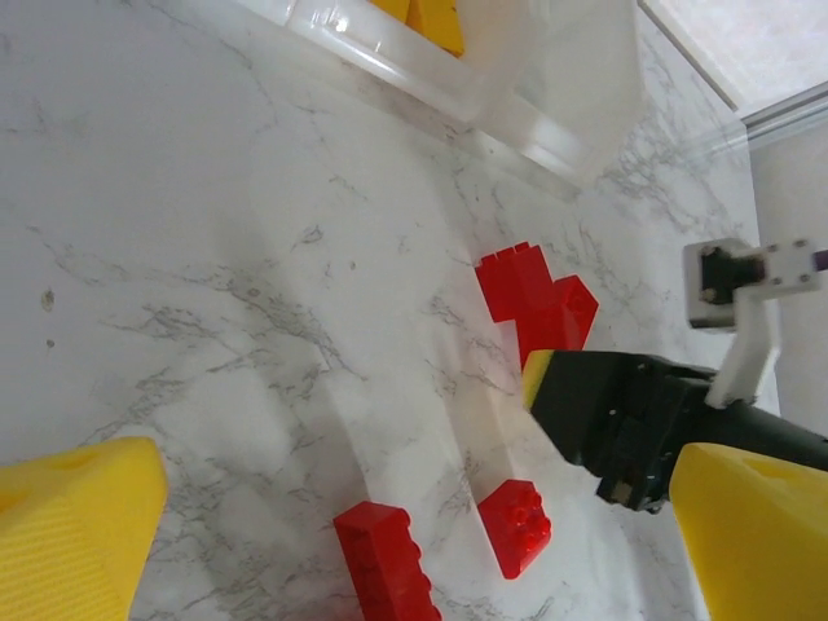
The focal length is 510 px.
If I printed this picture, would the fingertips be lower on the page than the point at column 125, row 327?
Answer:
yes
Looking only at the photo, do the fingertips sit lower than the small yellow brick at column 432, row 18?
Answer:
yes
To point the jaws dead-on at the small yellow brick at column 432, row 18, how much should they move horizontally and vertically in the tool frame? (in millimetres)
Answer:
6 millimetres to the right; 75 millimetres up
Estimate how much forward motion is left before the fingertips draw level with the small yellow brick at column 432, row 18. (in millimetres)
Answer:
273 millimetres
